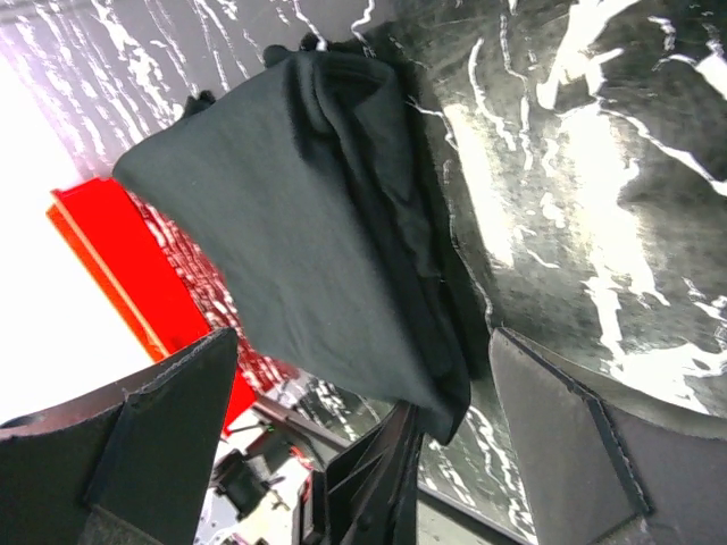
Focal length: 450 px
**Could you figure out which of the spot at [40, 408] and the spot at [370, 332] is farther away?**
The spot at [40, 408].

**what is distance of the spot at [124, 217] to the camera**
60.1 cm.

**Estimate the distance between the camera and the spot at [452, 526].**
43.4 cm.

